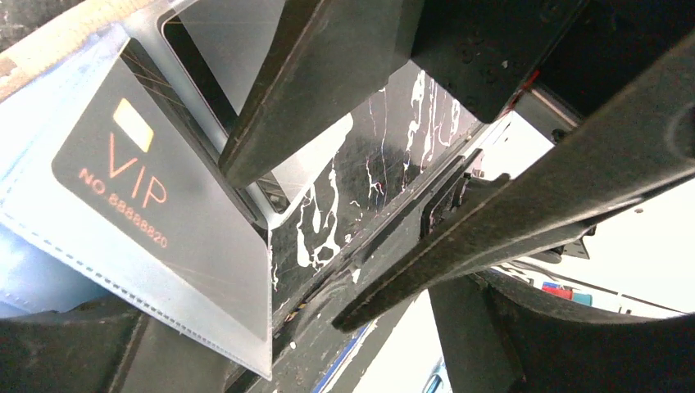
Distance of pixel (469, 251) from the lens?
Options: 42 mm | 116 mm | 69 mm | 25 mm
69 mm
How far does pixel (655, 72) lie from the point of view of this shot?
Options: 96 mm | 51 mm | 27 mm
51 mm
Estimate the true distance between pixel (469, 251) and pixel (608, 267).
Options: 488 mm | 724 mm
724 mm
